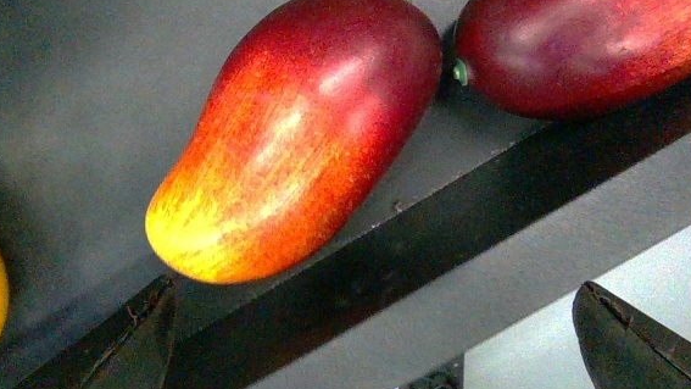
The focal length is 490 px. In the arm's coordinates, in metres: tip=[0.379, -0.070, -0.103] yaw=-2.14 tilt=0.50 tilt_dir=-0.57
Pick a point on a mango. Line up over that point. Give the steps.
Mango: pixel (299, 133)
Where the gripper would land: (351, 234)
Offset right in the picture ≈ -0.018 m
Offset up in the picture ≈ 0.036 m
Picture right, in the arm's axes = (cos(yaw), sin(yaw)) = (cos(-2.14), sin(-2.14)) = (-0.539, -0.842)
Picture up, in the arm's axes = (-sin(yaw), cos(yaw)) = (0.842, -0.539)
Move = offset right * picture right + offset up * picture up = -0.018 * (-0.539, -0.842) + 0.036 * (0.842, -0.539) = (0.040, -0.004) m
Target = tip + move = (0.379, -0.070) + (0.040, -0.004) = (0.419, -0.074) m
Length of the move = sqrt(0.040^2 + (-0.004)^2) = 0.040 m
Lined up to begin with (within 0.02 m)? 0.040 >= 0.02, so no
